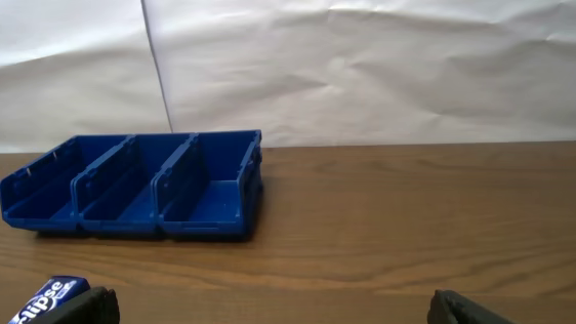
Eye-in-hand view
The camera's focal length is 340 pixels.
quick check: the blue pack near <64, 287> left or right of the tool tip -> left
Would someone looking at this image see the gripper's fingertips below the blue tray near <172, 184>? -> yes
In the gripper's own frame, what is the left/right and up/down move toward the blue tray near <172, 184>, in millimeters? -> left by 130 mm and down by 112 mm
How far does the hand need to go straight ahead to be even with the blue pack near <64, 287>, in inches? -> 6.1 in
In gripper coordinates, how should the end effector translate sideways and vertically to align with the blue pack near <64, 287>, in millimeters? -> left by 205 mm and down by 159 mm
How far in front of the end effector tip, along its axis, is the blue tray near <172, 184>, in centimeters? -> 27.9 cm
